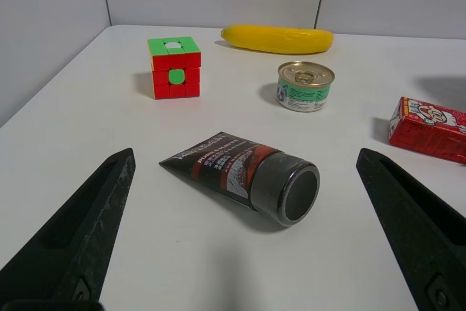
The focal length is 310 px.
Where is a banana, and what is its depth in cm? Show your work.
Position in the image: (279, 40)
Edges: (222, 36), (331, 43)
Apparent size = sqrt((331 - 222)^2 + (43 - 36)^2) = 109 px
Physical size ≈ 18.0 cm
Distance = focal length * physical size / apparent size = 310 * 18.0 / 109 = 51.2 cm
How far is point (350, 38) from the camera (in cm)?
57.1
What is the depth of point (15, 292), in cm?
6.2
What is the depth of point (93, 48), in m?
0.498
